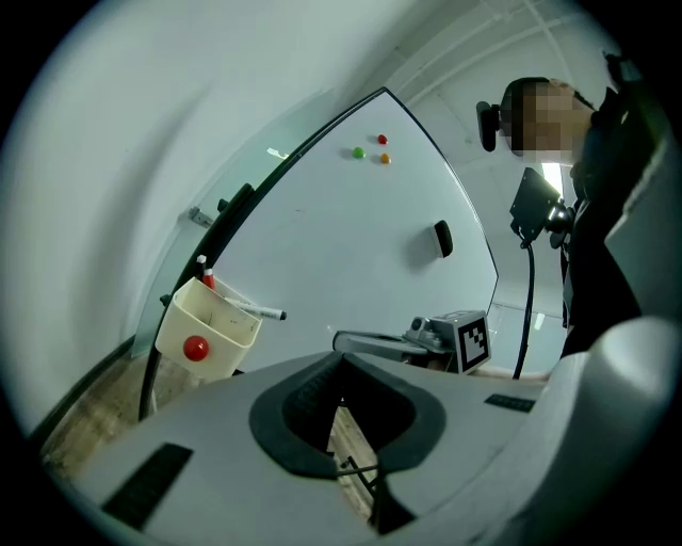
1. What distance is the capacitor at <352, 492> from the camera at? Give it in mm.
This image doesn't seem to have a capacitor in it.
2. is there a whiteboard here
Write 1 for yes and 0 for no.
1
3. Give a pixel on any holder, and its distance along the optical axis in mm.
<210, 328>, 156 mm
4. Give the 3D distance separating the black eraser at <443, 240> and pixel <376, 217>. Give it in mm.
238 mm
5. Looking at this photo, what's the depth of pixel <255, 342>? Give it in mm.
270 mm
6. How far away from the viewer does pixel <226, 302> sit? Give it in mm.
206 mm
